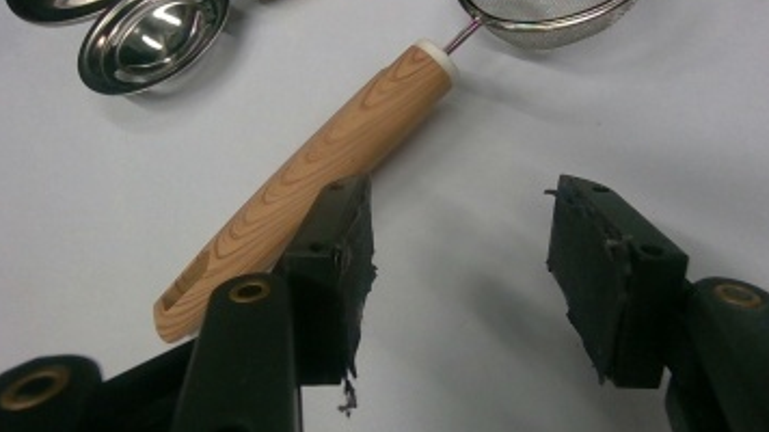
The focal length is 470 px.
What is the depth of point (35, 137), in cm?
21.6
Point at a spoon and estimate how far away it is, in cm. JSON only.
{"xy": [158, 29], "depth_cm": 21.1}
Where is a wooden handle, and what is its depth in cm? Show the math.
Position in the image: (370, 124)
Edge pixels: (158, 330), (442, 55)
Apparent span = √((442 − 158)² + (330 − 55)²) = 395 px
Physical span ≈ 12.0 cm
Distance from the camera = focal length × physical span / apparent span = 470 × 12.0 / 395 = 14.3 cm
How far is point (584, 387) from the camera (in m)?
0.122
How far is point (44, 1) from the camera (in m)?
0.258
